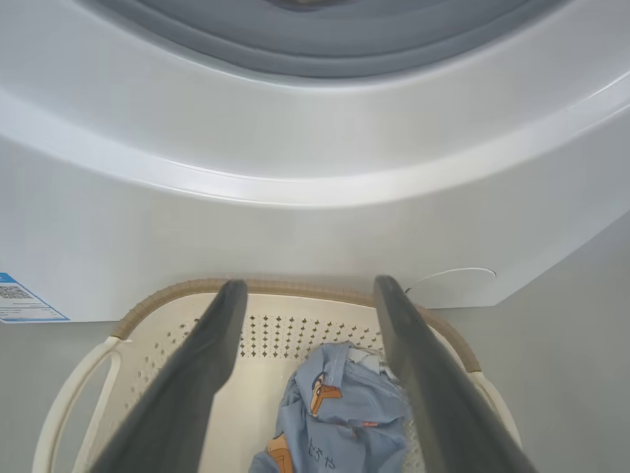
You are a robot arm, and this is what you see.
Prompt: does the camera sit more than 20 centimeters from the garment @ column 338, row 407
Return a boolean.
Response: True

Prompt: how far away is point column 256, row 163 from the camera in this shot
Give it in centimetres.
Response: It's about 20.2 centimeters away.

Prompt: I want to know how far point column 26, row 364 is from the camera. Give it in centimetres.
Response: The camera is 34.8 centimeters from point column 26, row 364.

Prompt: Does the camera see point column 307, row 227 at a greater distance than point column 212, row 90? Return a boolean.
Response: True

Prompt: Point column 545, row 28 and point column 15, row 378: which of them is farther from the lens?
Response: Point column 15, row 378, I'd say.

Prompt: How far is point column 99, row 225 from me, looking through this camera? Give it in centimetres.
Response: Looks like 21.2 centimeters.

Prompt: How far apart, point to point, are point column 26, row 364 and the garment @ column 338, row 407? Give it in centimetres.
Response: Estimated: 34.3 centimeters.

